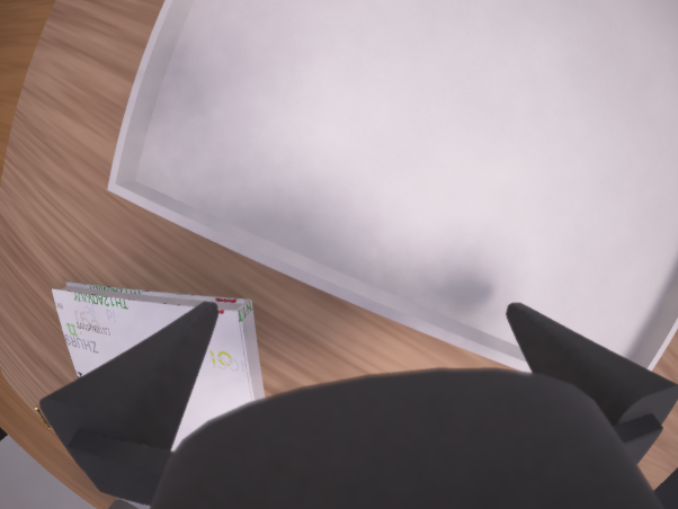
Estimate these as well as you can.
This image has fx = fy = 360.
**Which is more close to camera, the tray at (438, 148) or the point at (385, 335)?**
the tray at (438, 148)

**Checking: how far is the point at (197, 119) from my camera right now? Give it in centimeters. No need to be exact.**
13 cm

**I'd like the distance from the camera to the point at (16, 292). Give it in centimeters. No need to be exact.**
18 cm

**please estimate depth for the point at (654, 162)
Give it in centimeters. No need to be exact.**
10 cm

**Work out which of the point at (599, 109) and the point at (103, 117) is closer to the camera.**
the point at (599, 109)

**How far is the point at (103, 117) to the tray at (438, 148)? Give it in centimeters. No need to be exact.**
15 cm

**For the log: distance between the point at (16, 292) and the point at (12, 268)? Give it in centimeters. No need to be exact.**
2 cm

